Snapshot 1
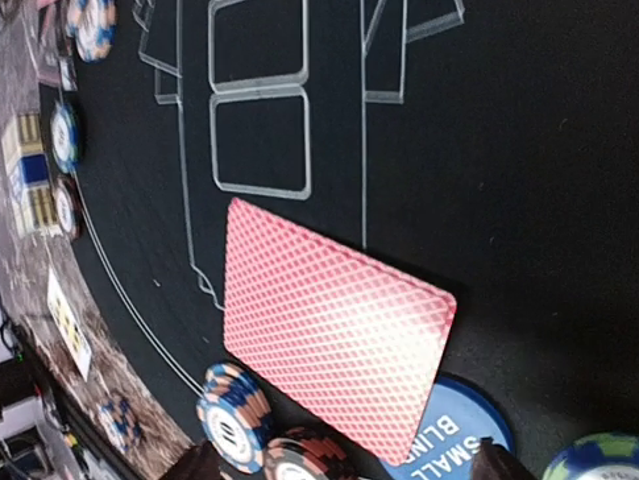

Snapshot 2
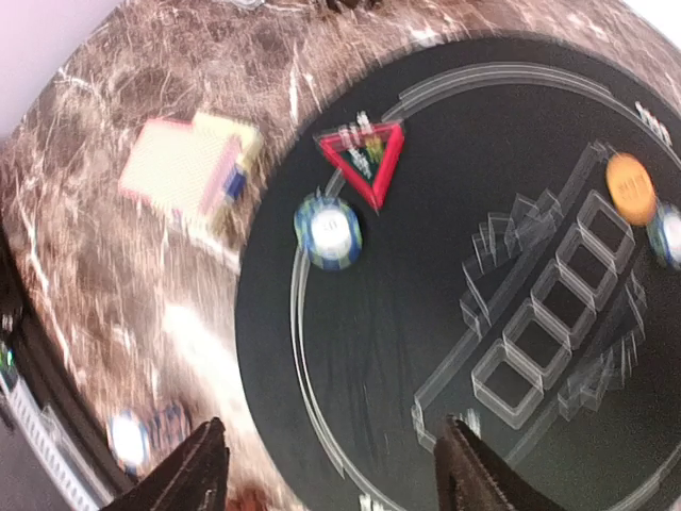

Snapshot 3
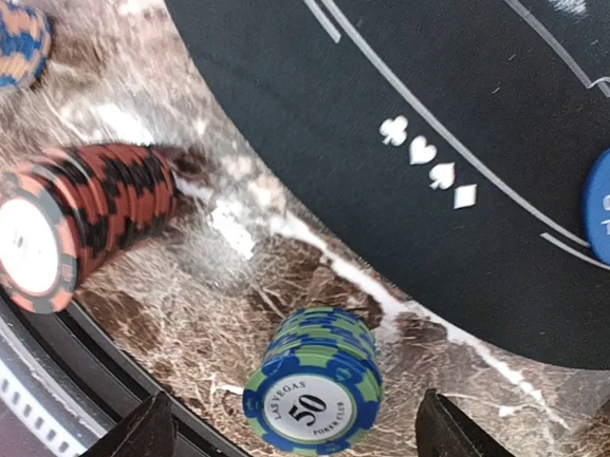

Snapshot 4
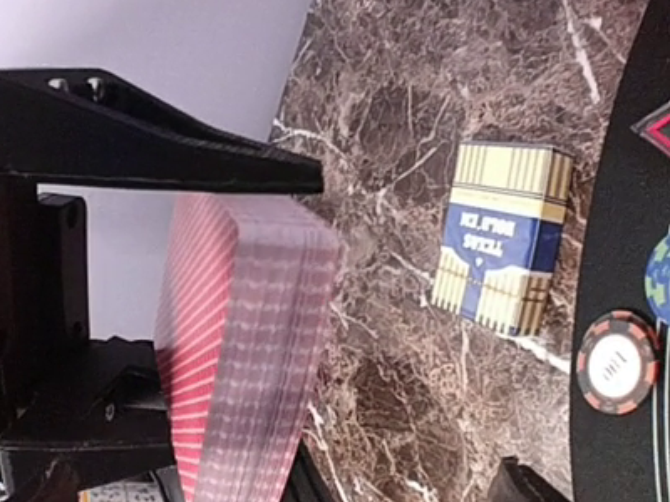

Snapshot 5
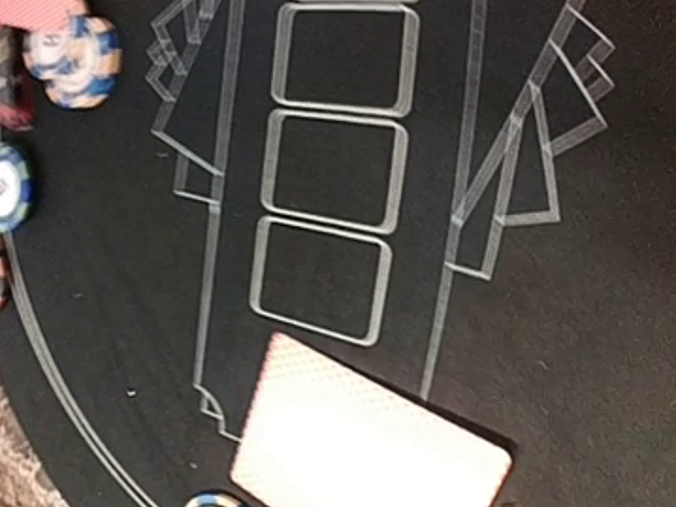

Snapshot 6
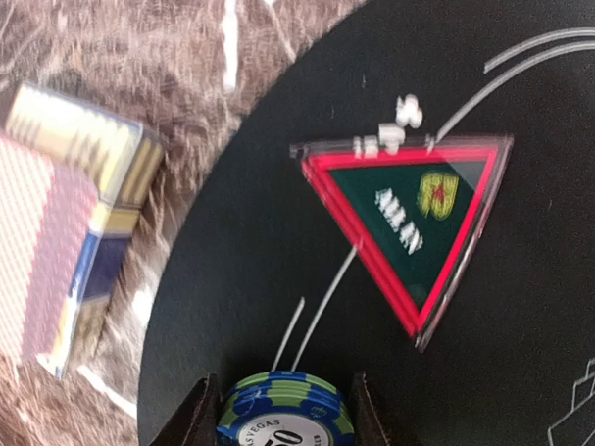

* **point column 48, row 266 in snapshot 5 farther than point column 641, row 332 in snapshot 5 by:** 10.9 centimetres
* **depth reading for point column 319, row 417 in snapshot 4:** 43.6 centimetres
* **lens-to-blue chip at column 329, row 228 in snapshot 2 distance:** 25.0 centimetres
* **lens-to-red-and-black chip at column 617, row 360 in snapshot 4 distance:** 21.8 centimetres
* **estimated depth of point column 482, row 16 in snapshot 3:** 10.0 centimetres
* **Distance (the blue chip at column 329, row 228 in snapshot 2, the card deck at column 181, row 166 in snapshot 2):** 12.1 centimetres
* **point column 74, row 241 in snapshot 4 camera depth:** 16.1 centimetres
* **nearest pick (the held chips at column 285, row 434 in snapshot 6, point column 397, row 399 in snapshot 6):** the held chips at column 285, row 434 in snapshot 6
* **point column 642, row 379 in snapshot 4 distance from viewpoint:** 20.7 centimetres
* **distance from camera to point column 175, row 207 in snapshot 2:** 24.9 centimetres
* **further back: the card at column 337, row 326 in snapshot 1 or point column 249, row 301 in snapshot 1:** point column 249, row 301 in snapshot 1
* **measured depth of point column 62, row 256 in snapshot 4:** 15.5 centimetres
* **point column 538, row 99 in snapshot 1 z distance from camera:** 8.8 centimetres
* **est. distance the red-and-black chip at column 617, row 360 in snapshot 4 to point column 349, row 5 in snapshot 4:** 37.3 centimetres
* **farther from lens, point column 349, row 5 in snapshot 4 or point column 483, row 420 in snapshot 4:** point column 349, row 5 in snapshot 4
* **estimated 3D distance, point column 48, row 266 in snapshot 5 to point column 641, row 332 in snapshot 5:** 24.0 centimetres
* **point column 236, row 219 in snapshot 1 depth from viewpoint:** 16.0 centimetres
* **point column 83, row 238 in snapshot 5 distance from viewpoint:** 25.8 centimetres
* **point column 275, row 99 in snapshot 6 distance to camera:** 10.1 centimetres
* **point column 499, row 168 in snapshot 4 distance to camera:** 27.6 centimetres
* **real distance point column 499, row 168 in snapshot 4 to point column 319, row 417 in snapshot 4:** 25.1 centimetres
